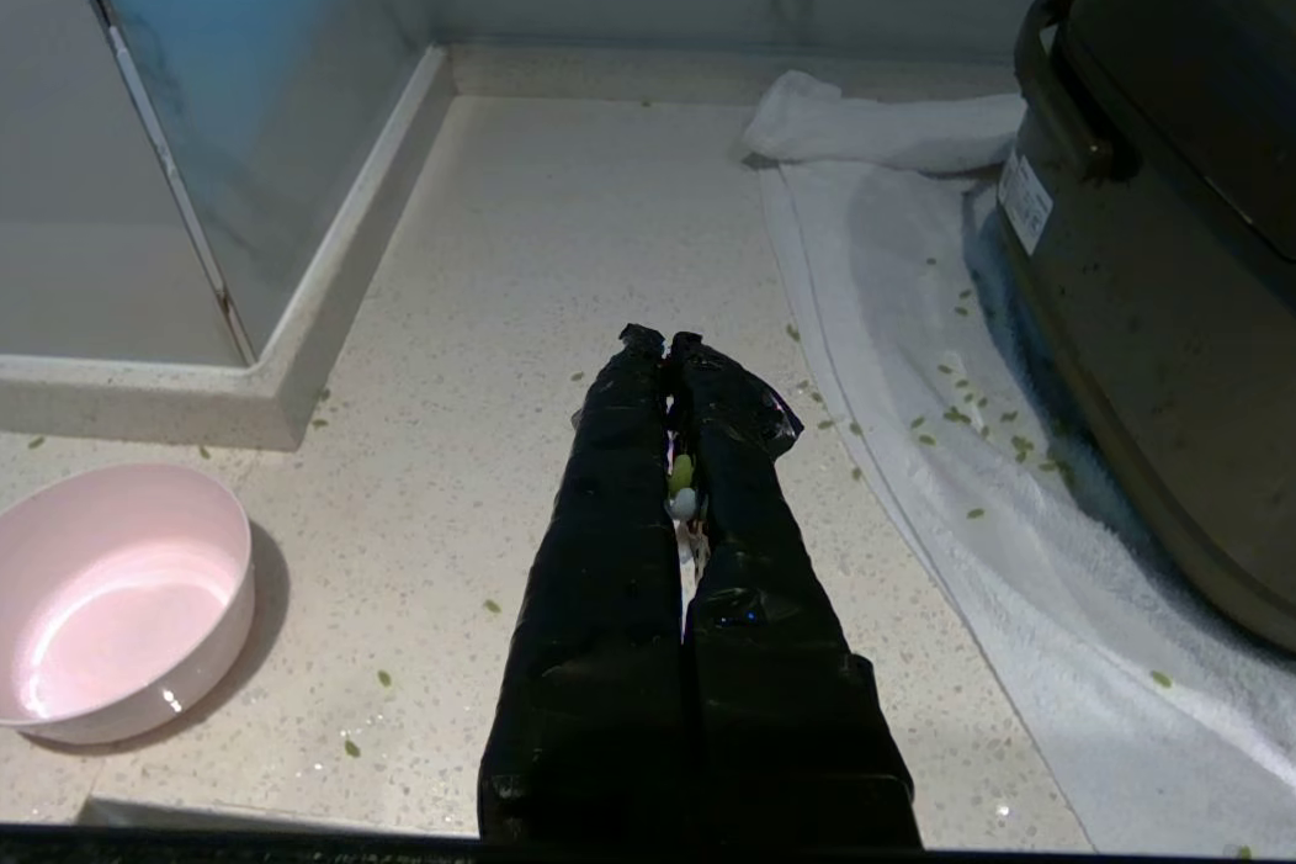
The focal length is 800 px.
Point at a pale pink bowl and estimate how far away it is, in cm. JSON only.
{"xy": [85, 621], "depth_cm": 34.1}
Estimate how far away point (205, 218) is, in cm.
34.3
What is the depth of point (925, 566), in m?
0.366
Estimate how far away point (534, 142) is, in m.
0.631
